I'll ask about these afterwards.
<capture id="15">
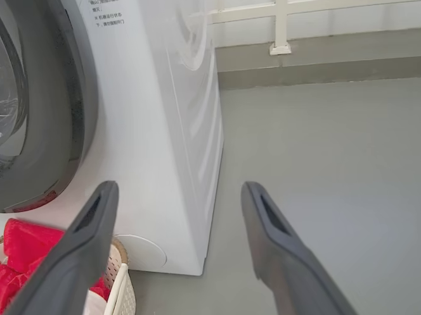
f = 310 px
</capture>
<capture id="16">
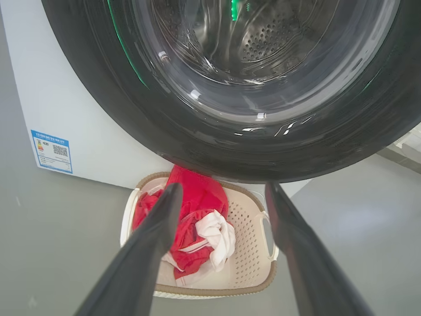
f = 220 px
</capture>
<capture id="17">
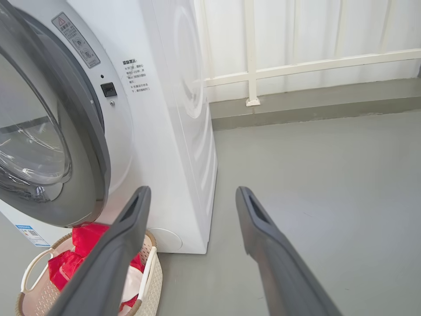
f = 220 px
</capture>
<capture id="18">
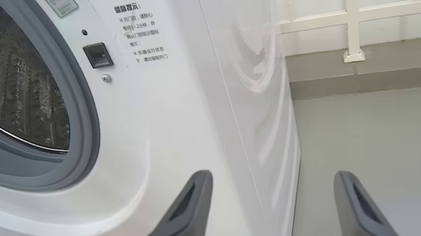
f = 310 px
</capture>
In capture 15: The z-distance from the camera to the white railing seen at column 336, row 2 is 1.198 m.
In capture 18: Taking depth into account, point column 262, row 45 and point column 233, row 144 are 0.239 m apart.
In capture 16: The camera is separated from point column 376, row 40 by 0.274 m.
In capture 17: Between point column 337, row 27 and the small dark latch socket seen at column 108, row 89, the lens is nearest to the small dark latch socket seen at column 108, row 89.
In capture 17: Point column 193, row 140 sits 0.514 m from the camera.
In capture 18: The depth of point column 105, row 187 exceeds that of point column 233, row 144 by 0.088 m.
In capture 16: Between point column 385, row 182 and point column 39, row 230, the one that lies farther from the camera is point column 385, row 182.
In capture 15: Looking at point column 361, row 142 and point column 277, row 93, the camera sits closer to point column 361, row 142.
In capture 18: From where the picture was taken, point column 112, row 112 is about 0.361 m away.
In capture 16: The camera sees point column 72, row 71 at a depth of 0.346 m.
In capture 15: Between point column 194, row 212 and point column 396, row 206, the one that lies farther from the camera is point column 396, row 206.
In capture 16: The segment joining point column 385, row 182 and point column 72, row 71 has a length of 1.607 m.
